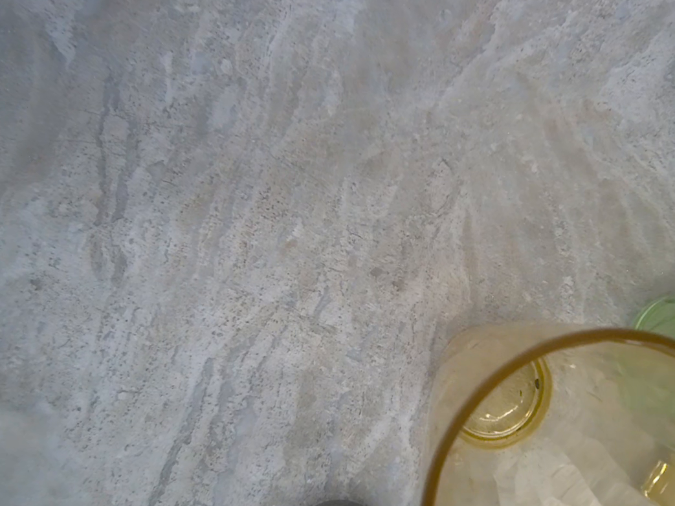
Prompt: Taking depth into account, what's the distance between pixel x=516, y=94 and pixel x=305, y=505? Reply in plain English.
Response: The actual distance between pixel x=516, y=94 and pixel x=305, y=505 is close to 23.4 centimeters.

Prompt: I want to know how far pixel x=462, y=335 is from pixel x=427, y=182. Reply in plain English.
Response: The segment joining pixel x=462, y=335 and pixel x=427, y=182 has a length of 7.8 centimeters.

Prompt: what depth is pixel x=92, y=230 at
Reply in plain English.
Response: Looking through the camera, pixel x=92, y=230 is about 25.8 centimeters away.

